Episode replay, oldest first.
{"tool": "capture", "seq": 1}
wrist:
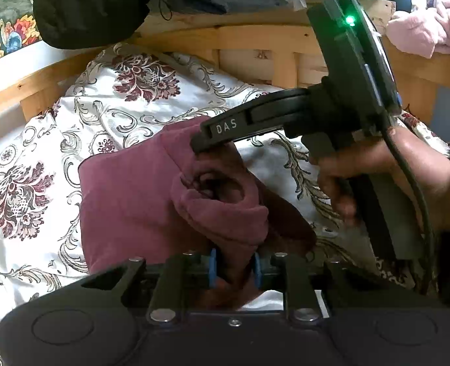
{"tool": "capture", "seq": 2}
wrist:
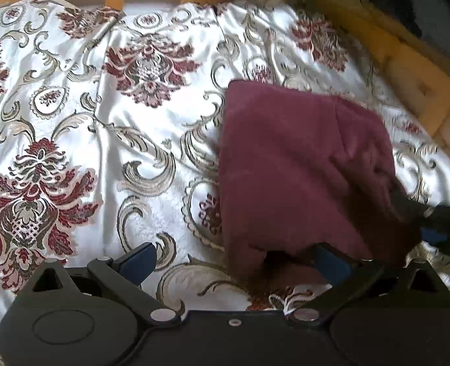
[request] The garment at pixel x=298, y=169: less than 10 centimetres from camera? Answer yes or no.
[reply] no
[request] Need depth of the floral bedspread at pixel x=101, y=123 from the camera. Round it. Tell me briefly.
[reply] Around 27 centimetres.
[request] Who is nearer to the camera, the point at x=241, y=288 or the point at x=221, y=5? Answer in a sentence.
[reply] The point at x=241, y=288 is in front.
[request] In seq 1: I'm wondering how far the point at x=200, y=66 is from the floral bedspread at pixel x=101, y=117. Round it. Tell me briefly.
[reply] roughly 23 centimetres
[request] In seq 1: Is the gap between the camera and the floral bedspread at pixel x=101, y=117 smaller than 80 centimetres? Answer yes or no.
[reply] yes
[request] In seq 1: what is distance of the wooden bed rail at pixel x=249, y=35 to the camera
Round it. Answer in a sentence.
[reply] It's about 41 centimetres away.
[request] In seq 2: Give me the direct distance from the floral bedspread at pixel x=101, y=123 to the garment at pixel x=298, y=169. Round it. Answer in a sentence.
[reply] The distance is about 23 centimetres.
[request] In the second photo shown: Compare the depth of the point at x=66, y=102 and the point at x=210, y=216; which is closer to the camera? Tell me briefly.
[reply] the point at x=210, y=216
